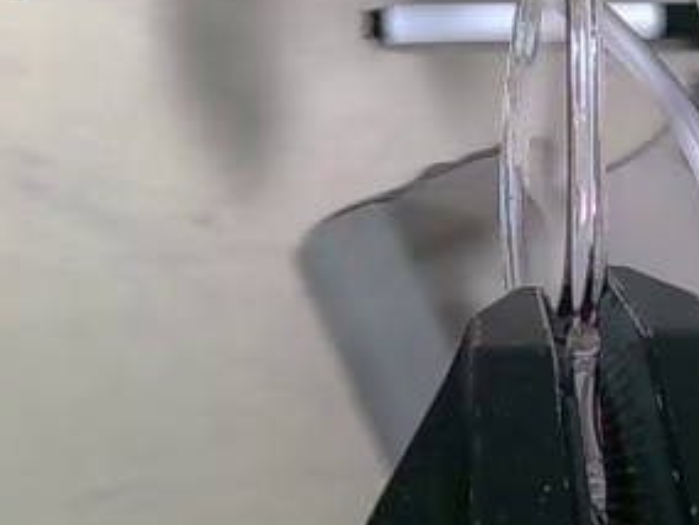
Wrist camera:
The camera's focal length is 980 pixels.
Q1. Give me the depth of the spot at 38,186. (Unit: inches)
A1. 8.8in

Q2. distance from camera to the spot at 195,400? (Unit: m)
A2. 0.201m

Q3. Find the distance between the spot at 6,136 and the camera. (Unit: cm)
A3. 23.1cm

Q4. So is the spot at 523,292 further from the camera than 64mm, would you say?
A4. yes

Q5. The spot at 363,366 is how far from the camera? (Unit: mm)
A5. 192mm

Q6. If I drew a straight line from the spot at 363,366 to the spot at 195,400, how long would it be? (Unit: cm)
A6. 3.5cm

